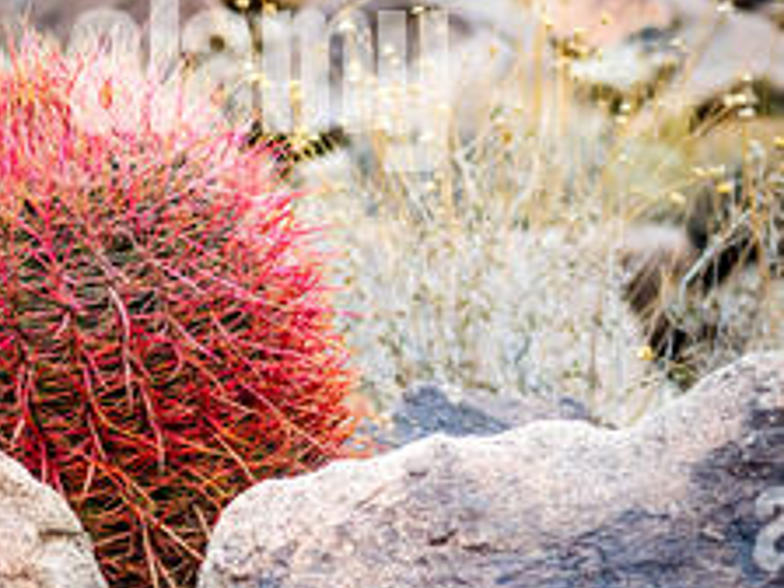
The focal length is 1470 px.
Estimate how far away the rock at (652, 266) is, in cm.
537.1
